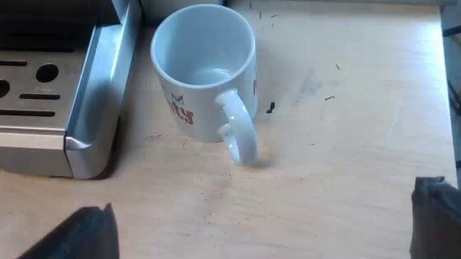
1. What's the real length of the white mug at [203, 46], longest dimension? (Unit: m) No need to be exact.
0.12
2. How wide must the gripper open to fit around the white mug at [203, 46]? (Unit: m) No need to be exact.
0.07
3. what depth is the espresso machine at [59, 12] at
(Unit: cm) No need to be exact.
45
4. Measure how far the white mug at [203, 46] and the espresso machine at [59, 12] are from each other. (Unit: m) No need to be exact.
0.13
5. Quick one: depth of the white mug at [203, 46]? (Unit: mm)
446
